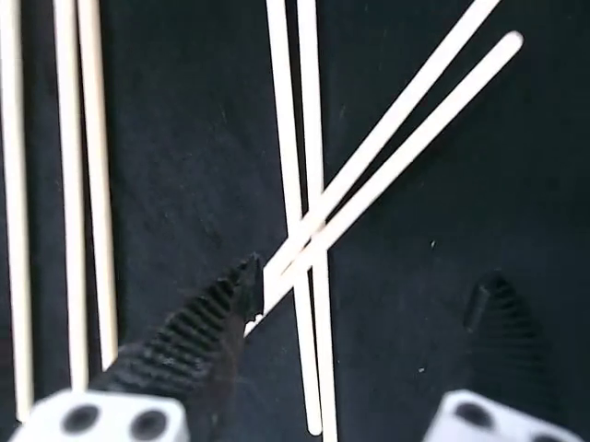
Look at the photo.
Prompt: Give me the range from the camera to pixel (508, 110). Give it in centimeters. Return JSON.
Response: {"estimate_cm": 14}

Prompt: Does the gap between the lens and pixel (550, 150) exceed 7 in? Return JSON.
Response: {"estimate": false}

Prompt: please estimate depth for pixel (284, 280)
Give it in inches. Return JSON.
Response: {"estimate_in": 6}

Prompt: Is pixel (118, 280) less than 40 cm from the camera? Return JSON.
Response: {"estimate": true}

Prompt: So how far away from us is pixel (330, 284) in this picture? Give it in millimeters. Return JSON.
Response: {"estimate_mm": 158}

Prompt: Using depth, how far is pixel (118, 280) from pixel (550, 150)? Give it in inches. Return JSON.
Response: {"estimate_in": 6}

